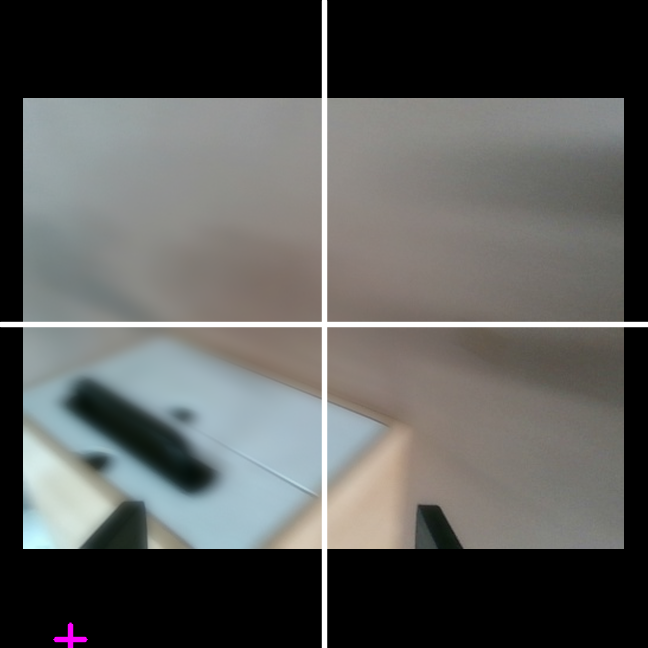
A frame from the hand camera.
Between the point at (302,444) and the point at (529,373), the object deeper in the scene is the point at (302,444).
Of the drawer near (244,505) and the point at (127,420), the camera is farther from the point at (127,420).
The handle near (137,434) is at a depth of 13.7 in.
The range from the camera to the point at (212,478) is 13.0 in.
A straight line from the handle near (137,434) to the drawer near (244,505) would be 4.2 in long.
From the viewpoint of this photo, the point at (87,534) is 14.7 in away.
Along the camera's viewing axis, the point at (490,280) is 12.0 in out.
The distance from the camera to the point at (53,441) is 14.8 in.
